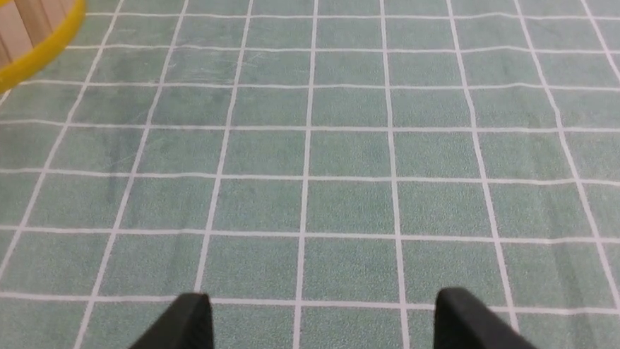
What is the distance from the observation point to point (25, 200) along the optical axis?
337mm

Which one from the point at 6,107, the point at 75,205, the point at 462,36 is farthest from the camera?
the point at 462,36

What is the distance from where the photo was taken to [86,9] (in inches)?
18.33

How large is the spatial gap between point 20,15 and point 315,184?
21.0 cm

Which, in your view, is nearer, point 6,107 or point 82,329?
point 82,329

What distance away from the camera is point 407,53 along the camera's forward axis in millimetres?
421

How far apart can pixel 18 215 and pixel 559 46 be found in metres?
0.342

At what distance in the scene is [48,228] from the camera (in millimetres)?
324

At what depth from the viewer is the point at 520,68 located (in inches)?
16.00

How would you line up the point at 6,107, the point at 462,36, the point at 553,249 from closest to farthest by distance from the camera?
the point at 553,249 → the point at 6,107 → the point at 462,36

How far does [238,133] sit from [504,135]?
152 mm

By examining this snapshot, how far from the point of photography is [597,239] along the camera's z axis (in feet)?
1.032

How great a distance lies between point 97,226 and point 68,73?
0.136 meters

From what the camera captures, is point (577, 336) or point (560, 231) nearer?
point (577, 336)

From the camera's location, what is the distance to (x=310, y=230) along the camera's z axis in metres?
0.321

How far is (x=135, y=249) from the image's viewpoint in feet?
1.033

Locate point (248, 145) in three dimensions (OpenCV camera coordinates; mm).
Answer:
(-35, -16, 363)

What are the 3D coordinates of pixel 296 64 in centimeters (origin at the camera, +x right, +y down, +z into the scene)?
(-0.9, -7.1, 41.5)

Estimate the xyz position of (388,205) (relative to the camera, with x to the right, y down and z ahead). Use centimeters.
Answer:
(4.1, 1.6, 33.0)

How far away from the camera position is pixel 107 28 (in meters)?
0.447

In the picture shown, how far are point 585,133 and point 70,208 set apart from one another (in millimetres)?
284

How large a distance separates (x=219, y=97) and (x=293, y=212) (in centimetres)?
10.4
